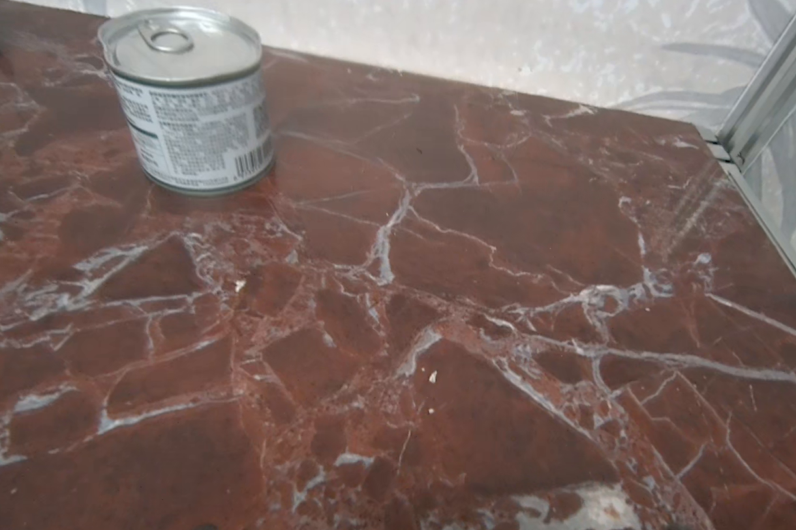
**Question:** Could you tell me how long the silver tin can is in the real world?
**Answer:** 97 mm

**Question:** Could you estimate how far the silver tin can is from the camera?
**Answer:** 213 mm

